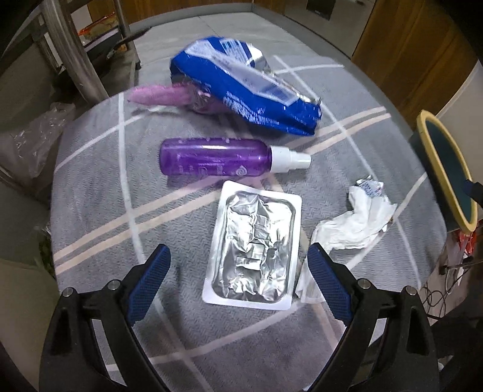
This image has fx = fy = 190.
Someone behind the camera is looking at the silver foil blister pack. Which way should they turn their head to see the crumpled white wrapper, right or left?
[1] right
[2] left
1
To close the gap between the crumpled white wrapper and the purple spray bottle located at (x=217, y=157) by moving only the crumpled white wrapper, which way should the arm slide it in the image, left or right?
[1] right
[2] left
2
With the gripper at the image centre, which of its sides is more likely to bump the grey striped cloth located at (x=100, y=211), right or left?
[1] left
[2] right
1
